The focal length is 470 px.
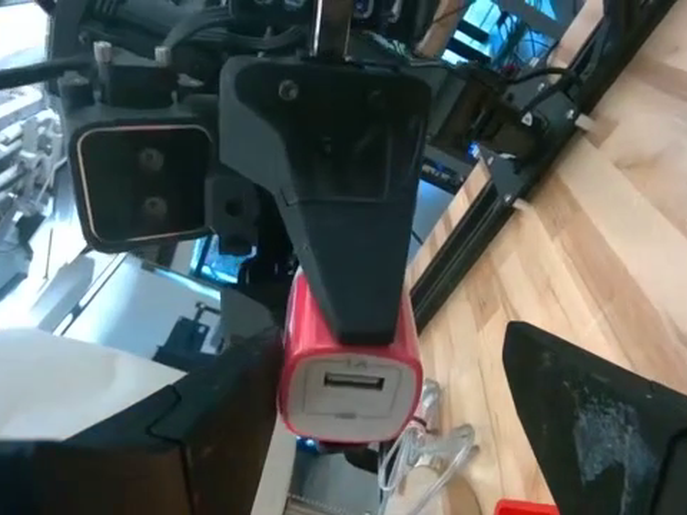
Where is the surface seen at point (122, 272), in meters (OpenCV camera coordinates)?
(-2.010, 0.138, 4.257)

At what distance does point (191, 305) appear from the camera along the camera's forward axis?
13.817ft

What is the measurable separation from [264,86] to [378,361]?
0.08 meters

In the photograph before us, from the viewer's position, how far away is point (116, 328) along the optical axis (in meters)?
3.98

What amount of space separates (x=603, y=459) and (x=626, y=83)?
477mm

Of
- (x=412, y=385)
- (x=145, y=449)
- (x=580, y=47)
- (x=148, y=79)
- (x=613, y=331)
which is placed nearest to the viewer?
(x=145, y=449)

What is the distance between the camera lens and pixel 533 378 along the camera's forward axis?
9.1 cm

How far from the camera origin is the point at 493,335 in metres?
0.48

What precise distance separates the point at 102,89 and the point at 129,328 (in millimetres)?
4273

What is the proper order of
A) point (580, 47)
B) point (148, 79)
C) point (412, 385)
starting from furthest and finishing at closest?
point (580, 47)
point (148, 79)
point (412, 385)

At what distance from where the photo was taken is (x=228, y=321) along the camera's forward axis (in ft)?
0.55

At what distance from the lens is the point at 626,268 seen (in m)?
0.34

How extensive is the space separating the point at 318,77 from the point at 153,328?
4293 millimetres

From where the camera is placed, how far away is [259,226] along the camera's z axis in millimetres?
171

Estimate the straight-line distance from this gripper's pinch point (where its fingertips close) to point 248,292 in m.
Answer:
0.07

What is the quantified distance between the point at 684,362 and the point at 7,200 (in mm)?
4771

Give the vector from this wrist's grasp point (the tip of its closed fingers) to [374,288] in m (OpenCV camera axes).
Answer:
(-0.007, -0.014, -0.012)

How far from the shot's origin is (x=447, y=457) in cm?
43.8

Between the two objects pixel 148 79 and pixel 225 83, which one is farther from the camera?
pixel 148 79

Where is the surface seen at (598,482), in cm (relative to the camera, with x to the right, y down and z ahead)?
(4.0, 3.6, 7.1)

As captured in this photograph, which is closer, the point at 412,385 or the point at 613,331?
the point at 412,385

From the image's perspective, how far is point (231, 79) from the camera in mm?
121

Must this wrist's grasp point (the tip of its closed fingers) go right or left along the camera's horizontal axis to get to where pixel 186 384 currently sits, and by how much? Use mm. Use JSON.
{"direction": "left", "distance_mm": 38}

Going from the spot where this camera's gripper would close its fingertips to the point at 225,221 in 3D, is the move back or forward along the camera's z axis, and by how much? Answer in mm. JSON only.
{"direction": "forward", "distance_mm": 60}

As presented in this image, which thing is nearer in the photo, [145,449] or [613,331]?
[145,449]

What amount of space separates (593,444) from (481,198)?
0.56m

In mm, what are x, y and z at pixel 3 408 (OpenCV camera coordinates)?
(-227, 101, 312)
